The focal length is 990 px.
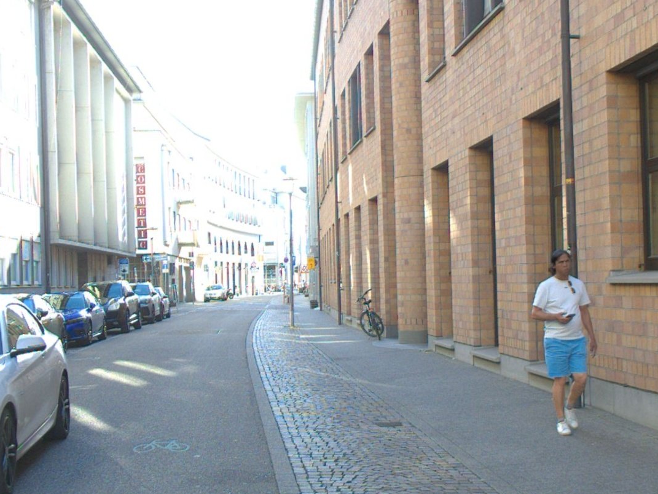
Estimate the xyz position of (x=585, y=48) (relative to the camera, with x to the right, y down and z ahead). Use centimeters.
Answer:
(290, -214, 1127)

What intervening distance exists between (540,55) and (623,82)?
7.81ft

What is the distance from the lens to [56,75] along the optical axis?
39894 mm

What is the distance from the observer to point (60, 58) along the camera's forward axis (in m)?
40.0

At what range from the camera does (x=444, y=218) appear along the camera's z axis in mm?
19483

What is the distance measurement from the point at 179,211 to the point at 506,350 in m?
65.6

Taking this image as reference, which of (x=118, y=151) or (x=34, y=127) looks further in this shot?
(x=118, y=151)

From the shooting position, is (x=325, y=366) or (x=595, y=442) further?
(x=325, y=366)

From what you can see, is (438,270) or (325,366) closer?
(325,366)

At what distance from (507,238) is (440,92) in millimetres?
4935

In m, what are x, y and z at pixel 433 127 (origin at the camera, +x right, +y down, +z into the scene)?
(2.03, -2.21, 19.40)

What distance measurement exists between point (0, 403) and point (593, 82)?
7099 mm

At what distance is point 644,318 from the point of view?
32.2ft

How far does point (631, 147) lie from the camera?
34.6 feet

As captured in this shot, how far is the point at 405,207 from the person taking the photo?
2206cm

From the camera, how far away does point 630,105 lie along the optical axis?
1054 cm

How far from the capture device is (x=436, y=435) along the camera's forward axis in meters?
10.0

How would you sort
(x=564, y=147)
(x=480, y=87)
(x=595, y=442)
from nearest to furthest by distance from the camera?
(x=595, y=442) → (x=564, y=147) → (x=480, y=87)

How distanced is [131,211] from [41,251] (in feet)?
72.8

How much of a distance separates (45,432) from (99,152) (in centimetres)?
3985

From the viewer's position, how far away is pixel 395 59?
2231 cm

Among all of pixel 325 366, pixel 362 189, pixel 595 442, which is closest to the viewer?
pixel 595 442

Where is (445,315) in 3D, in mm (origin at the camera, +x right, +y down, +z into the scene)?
(2288, 1269, 19395)
